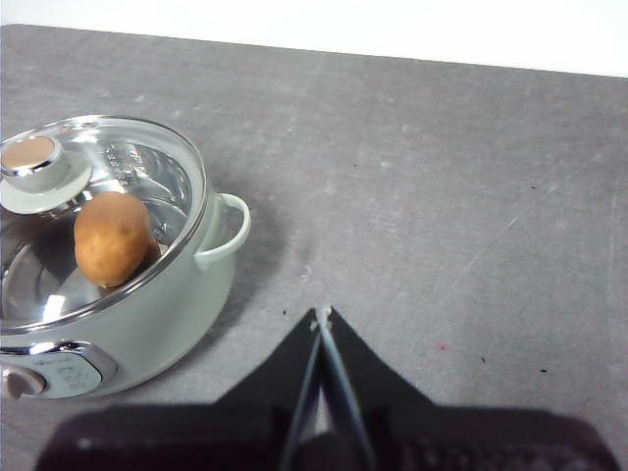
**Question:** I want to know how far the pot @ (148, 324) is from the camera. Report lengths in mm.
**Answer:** Depth: 340 millimeters.

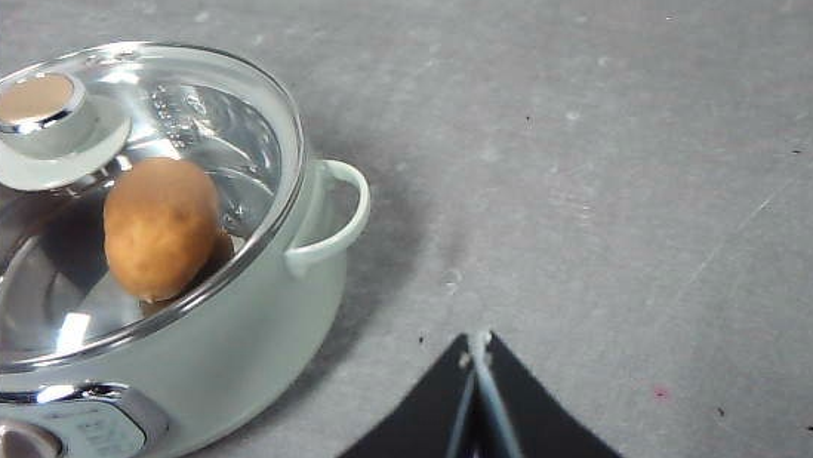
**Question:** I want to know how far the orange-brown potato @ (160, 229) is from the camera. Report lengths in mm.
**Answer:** Depth: 385 millimeters.

